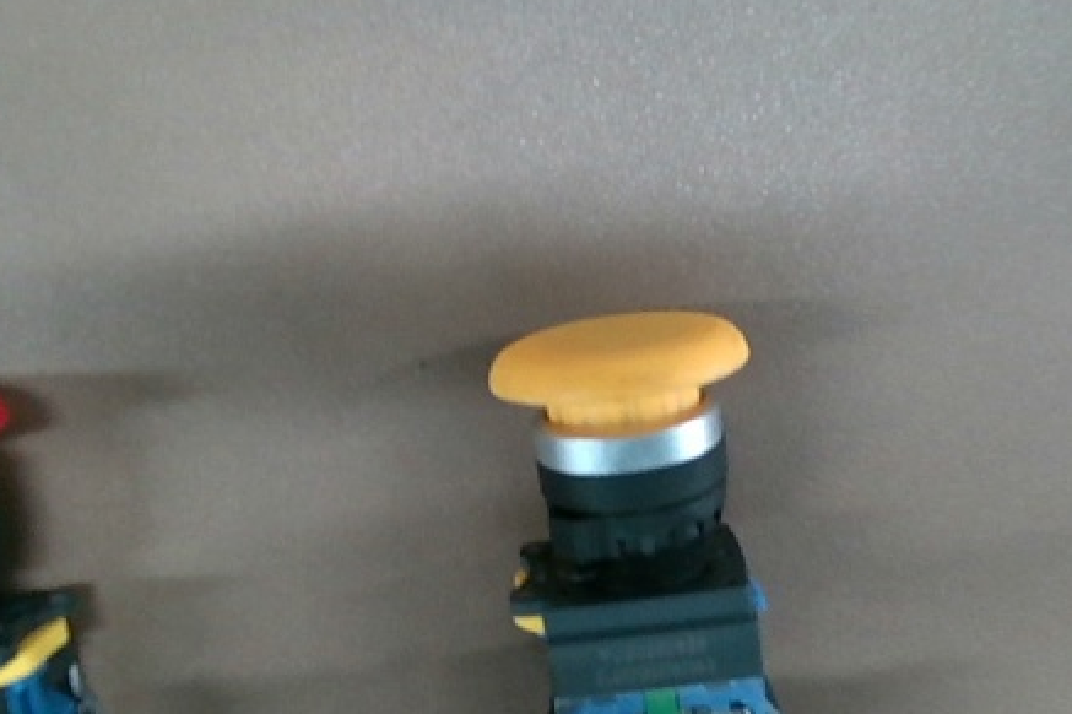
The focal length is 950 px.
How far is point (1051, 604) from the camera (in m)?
0.18
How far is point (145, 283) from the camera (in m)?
0.16
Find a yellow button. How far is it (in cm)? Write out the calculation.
Location: (621, 371)
Edge pixels: (492, 387), (745, 359)
Size in the image = sqrt((745 - 492)^2 + (387 - 359)^2) = 255 px
Actual size: about 3.9 cm
Depth = focal length * actual size / size in the image = 950 * 3.9 / 255 = 14.5 cm
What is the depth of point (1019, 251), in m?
0.17
